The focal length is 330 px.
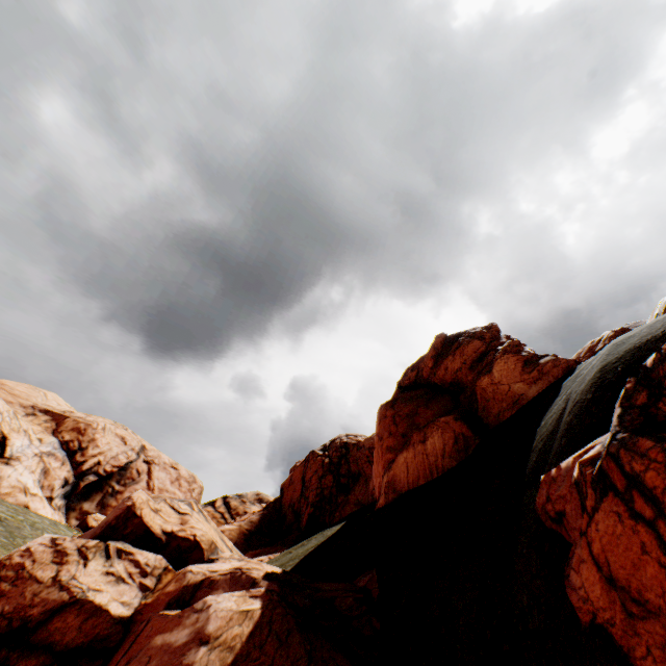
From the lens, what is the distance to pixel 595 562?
4809 millimetres

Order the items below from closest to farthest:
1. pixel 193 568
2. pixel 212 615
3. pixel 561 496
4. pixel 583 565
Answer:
pixel 583 565 < pixel 561 496 < pixel 212 615 < pixel 193 568

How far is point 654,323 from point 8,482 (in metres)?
55.0

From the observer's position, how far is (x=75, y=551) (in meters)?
12.5

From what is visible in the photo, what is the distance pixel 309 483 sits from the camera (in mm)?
36656

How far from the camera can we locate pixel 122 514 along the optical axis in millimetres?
15141

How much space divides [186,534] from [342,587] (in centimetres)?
881

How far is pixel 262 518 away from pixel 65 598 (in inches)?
1111

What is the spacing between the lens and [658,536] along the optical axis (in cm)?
399

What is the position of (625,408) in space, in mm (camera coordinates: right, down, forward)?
(4416, 1137, 5020)

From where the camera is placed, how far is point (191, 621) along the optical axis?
888cm

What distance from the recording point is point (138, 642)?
31.1 feet

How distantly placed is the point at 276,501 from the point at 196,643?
111ft

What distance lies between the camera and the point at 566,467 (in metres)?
6.29

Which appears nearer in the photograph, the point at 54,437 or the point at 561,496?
the point at 561,496

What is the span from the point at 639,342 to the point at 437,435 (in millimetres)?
11320

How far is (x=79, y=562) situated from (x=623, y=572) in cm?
1604

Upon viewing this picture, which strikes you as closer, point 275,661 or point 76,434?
point 275,661

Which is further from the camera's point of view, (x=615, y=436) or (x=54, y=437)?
(x=54, y=437)

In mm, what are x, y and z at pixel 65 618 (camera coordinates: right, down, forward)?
(-8380, 8933, 10414)

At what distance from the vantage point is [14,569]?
11.4 m

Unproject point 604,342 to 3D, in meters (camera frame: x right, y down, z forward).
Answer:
(11.32, 0.41, 13.91)

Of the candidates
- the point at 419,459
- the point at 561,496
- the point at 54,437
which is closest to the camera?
the point at 561,496
